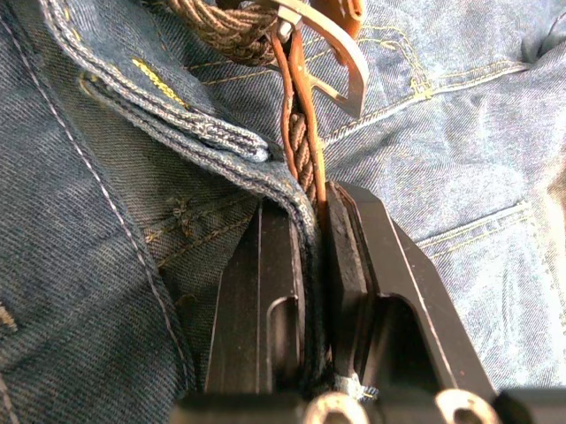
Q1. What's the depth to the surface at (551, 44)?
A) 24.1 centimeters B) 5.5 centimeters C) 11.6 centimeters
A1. A) 24.1 centimeters

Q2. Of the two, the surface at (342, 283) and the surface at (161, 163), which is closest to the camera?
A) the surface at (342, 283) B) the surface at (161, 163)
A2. A) the surface at (342, 283)

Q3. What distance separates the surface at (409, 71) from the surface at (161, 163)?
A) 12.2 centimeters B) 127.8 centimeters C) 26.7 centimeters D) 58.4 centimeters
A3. A) 12.2 centimeters

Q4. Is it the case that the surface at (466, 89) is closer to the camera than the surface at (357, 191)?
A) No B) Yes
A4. A) No

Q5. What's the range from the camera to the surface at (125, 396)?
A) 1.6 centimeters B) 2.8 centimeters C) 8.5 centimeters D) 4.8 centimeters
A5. C) 8.5 centimeters

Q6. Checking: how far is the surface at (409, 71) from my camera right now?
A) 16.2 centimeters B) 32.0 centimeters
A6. A) 16.2 centimeters

